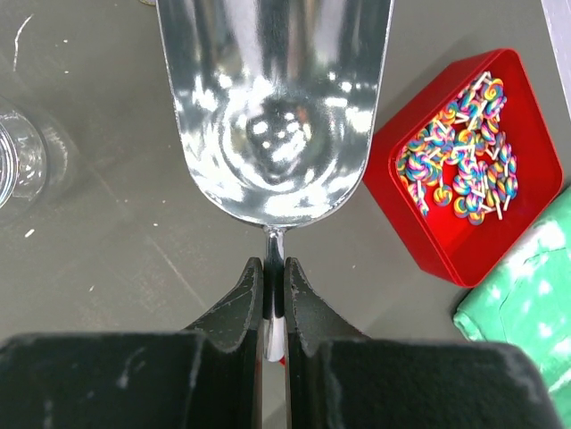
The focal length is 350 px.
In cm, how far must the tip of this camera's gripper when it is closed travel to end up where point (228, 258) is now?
18.2

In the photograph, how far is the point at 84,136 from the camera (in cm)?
26.4

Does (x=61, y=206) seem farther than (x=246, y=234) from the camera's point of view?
No

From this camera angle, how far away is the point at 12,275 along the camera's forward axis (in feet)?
0.858

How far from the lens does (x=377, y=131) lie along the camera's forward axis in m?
0.360

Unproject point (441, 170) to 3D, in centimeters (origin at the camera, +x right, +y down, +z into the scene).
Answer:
(17.4, -5.3, 38.9)

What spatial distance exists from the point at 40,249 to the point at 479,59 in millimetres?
427

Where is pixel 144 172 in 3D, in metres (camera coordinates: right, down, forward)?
(-0.115, -0.036, 0.284)

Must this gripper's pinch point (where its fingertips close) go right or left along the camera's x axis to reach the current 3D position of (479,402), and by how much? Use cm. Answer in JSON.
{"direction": "right", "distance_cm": 2.1}

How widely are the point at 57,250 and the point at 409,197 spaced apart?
29.9 cm

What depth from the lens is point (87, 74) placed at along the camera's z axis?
0.848ft

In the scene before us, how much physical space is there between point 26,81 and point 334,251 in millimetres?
294

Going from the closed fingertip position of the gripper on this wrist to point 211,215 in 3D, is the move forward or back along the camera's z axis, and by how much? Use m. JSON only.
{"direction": "forward", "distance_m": 0.161}

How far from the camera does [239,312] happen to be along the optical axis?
0.289 ft

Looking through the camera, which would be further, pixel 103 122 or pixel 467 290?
pixel 467 290

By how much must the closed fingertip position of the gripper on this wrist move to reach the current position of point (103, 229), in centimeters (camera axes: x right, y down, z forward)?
(-14.3, -1.1, 13.1)

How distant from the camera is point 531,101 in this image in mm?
360

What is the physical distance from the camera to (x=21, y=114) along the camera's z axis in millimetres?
248

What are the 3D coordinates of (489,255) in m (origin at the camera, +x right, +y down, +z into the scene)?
(0.229, 0.042, 0.389)

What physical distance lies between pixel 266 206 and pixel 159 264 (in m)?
0.208

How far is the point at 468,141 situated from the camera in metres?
0.391

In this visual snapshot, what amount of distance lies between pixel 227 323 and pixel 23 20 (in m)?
0.281

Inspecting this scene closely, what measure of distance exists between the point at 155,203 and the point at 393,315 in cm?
29.1

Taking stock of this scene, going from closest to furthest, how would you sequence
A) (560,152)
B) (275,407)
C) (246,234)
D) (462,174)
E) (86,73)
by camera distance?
(86,73)
(246,234)
(275,407)
(462,174)
(560,152)

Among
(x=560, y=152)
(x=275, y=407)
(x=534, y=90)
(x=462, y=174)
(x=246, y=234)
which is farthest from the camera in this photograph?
(x=560, y=152)

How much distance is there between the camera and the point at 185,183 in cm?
29.8
